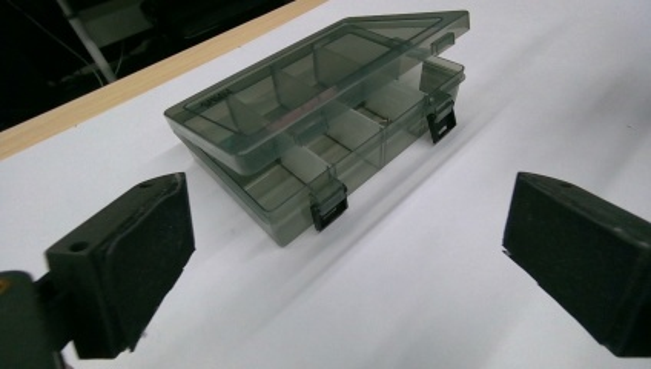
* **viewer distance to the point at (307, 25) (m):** 0.430
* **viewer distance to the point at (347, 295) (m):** 0.192
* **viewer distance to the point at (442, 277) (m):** 0.194
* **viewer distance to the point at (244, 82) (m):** 0.280
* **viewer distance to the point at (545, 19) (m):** 0.384
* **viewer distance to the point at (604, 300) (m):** 0.065
